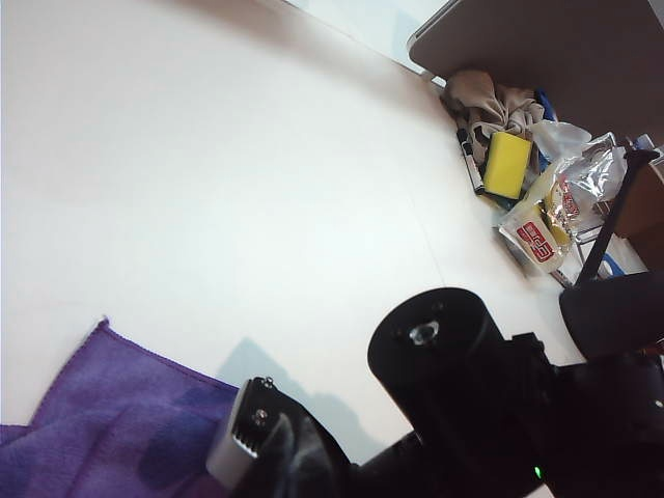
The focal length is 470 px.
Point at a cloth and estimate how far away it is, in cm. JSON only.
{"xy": [485, 108], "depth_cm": 85.4}
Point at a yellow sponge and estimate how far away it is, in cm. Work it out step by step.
Location: (508, 150)
Edge pixels: (500, 195), (512, 135)
Span in pixels = √((512 - 500)² + (195 - 135)²) = 61 px
Real span ≈ 10.5 cm
Depth = focal length · real span / span in pixels = 470 · 10.5 / 61 = 80.9 cm
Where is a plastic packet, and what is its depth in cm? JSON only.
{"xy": [543, 223], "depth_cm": 76.0}
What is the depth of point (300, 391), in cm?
38.1
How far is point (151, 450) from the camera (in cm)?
26.8
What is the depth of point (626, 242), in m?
1.451
